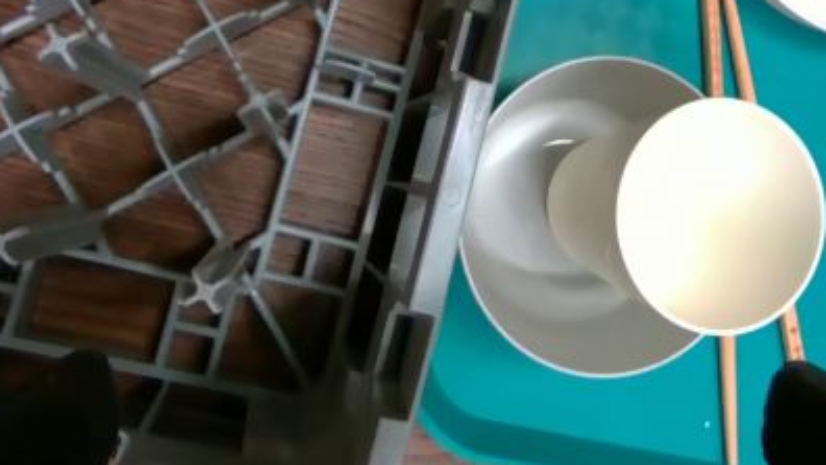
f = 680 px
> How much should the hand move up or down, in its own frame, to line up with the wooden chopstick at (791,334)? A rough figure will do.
Shift 6 in down.
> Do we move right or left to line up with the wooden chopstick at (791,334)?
Looks like right.
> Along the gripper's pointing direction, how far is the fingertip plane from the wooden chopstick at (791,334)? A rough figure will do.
I'd say 7 in.
